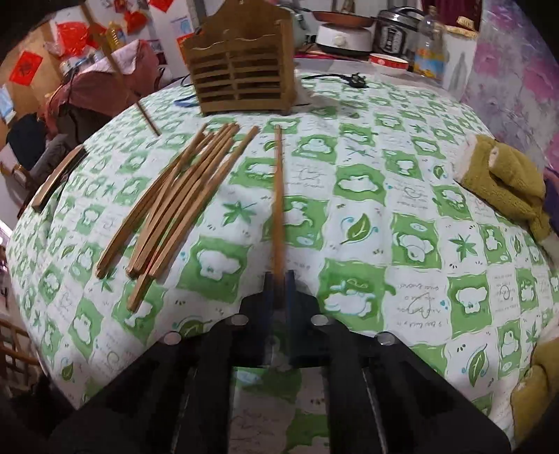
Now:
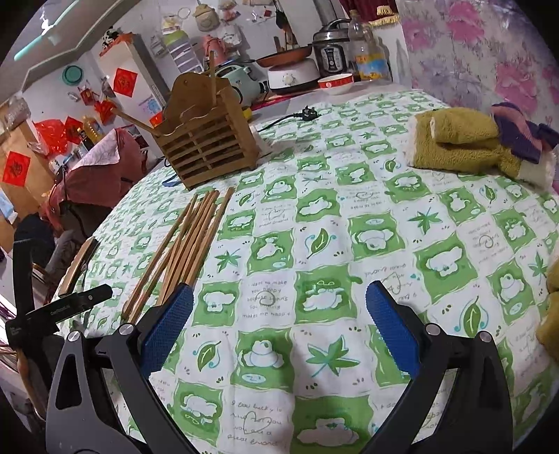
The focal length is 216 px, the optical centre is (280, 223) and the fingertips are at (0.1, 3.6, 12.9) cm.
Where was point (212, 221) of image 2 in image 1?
[226, 159]
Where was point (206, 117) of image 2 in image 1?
[253, 42]
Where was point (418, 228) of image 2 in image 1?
[456, 252]
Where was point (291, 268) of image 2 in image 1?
[319, 251]
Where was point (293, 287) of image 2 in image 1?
[318, 276]
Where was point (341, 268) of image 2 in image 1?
[378, 271]
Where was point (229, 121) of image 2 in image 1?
[278, 54]
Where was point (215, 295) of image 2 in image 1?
[214, 255]
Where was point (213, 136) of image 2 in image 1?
[253, 65]
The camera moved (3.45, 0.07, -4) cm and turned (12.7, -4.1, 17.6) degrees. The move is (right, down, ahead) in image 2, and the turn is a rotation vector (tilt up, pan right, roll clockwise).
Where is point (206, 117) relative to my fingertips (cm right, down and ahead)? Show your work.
In image 1: (253, 42)
Lens distortion: too large to triangulate
Estimated depth: about 27.9 cm
Right of the camera: about -11.0 cm
Down from the camera: about -15.7 cm
Offset = (right, down, depth) - fingertips = (-11.0, -15.7, 27.9) - (0.1, 3.6, 12.9) = (-11.1, -19.3, 15.0) cm
Between the fingers? no
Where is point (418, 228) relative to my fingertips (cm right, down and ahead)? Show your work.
In image 1: (456, 252)
Lens distortion: too large to triangulate
Estimated depth: about 14.8 cm
Right of the camera: about 11.1 cm
Down from the camera: about 0.4 cm
Offset = (right, down, depth) - fingertips = (11.1, 0.4, 14.8) - (0.1, 3.6, 12.9) = (11.0, -3.2, 1.9) cm
Between the fingers? no
